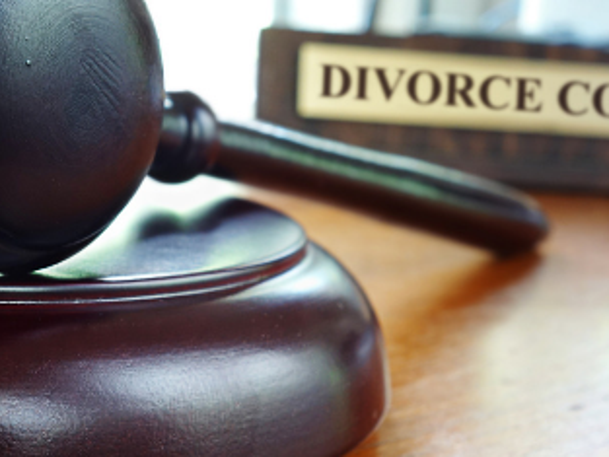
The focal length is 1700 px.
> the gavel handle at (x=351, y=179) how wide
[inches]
approximately 0.7 inches
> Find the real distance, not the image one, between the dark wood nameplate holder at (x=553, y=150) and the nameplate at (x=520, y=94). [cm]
approximately 3.3 centimeters
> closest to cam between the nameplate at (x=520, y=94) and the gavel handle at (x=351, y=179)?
the gavel handle
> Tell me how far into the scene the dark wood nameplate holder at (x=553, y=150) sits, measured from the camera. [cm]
approximately 76.6 centimeters
